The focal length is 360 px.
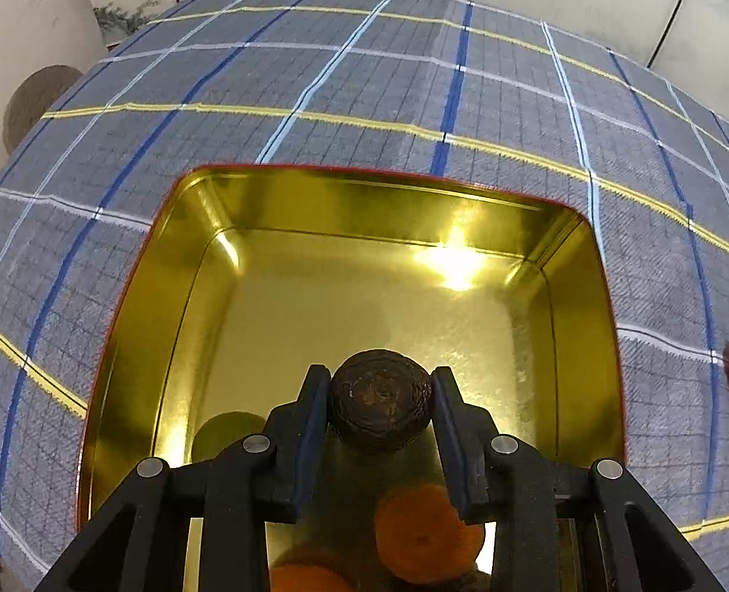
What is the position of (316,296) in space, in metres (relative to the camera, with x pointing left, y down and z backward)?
(0.021, 0.000, -0.161)

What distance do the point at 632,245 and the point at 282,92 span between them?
0.876 feet

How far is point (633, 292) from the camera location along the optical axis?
164mm

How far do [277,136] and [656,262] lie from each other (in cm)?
26.0

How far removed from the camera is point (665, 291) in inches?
6.50

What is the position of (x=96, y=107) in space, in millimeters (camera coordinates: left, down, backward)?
(265, -180, -242)

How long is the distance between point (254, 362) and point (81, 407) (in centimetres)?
10.3

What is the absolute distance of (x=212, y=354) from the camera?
5.85 inches

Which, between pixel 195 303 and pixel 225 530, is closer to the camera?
pixel 225 530

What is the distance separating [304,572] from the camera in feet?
0.315

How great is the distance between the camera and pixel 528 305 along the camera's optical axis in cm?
16.1

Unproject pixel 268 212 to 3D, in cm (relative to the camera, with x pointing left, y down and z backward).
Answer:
(4.4, -3.8, -15.7)

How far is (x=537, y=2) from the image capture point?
1.666ft

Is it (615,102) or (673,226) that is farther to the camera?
(615,102)

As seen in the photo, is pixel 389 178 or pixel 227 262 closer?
pixel 389 178

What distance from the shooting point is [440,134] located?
21.2 centimetres

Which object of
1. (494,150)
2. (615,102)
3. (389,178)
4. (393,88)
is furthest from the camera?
(615,102)

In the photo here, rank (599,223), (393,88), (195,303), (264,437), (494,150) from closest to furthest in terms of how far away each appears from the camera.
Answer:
(264,437) < (195,303) < (599,223) < (494,150) < (393,88)

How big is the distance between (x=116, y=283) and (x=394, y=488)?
173mm

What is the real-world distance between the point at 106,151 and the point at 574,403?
340 millimetres

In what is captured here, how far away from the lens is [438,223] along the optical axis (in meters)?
0.155

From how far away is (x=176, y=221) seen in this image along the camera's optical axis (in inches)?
5.23

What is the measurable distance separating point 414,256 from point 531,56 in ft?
0.954
